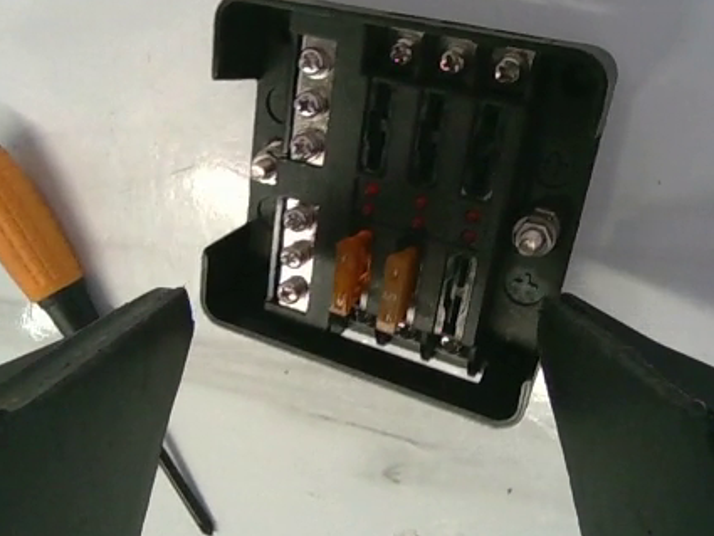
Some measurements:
How much extra distance from the camera does the spot at 128,125 have compared with the spot at 390,17?
7.6 centimetres
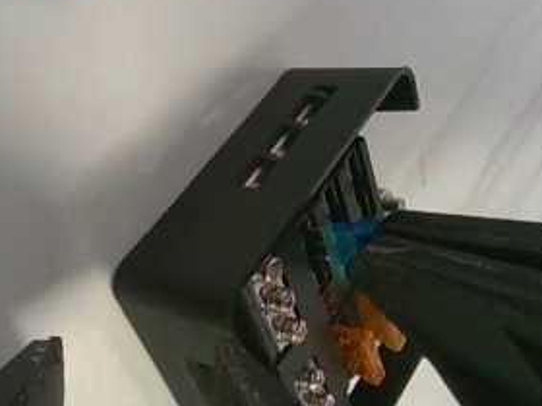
How much extra distance from the camera does the spot at 513,113 have compared with the spot at 432,217?
18.5 centimetres
